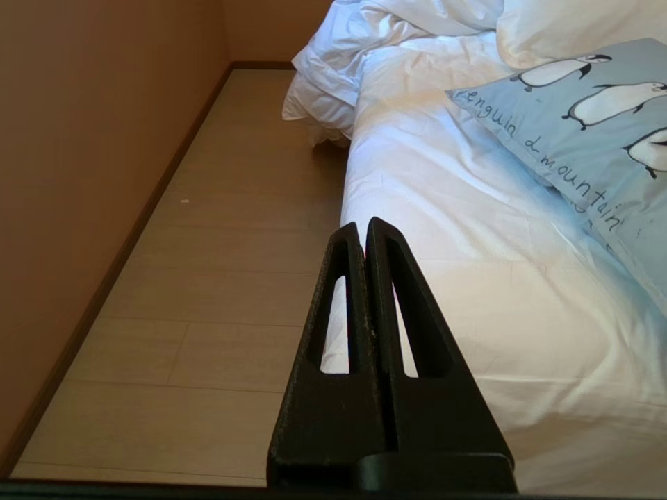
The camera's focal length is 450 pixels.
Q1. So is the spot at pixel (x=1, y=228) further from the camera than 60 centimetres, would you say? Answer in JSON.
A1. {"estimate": true}

